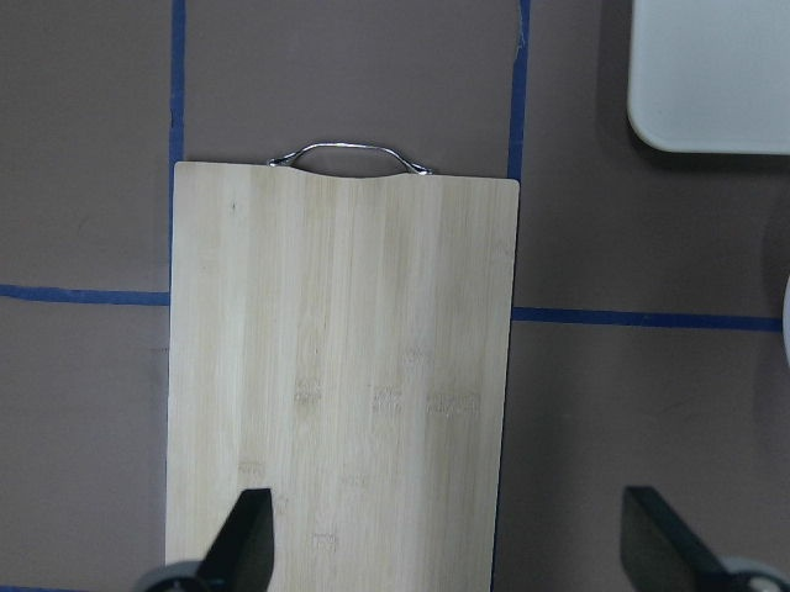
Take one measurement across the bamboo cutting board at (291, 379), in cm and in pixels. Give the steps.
Actual size ≈ 24.1 cm
Opposite edges: (171, 372), (504, 392)
Size in the image = √((504 - 171)² + (392 - 372)²) = 334 px
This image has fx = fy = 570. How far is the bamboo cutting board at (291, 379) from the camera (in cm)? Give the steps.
Distance = focal length × actual size / size in the image = 570 × 24.1 / 334 = 41.1 cm
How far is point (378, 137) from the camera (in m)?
0.406
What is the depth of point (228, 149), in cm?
40.8
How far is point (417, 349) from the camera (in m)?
0.410
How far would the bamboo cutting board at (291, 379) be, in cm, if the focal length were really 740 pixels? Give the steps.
Distance = focal length × actual size / size in the image = 740 × 24.1 / 334 = 53.4 cm
